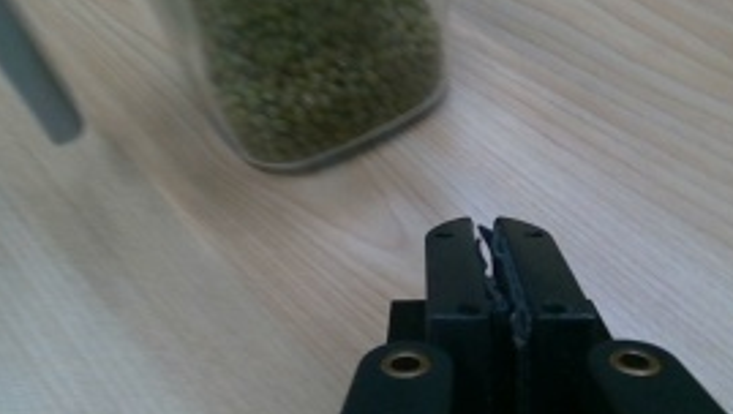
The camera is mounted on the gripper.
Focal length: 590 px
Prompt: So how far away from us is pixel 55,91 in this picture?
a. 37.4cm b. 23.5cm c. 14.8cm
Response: c.

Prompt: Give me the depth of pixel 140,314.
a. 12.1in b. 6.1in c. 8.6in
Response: b.

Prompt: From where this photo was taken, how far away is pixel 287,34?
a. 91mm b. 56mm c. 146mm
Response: c.

